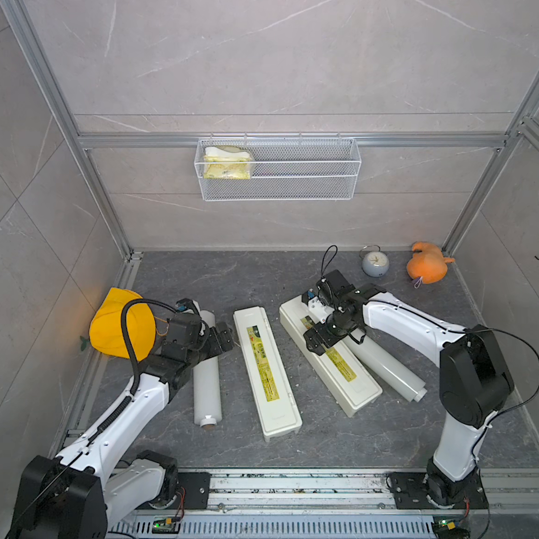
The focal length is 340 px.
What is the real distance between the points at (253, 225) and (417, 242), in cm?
60.1
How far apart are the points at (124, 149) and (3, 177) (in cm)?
33.8
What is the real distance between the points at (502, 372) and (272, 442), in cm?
53.0
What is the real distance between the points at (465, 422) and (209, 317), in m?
0.695
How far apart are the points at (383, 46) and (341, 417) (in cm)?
89.2
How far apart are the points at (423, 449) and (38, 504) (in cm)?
77.5
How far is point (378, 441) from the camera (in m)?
0.822
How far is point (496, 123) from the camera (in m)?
0.922
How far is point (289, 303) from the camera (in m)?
0.971
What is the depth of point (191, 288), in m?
1.126
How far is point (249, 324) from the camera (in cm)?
93.4
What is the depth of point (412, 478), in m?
0.763
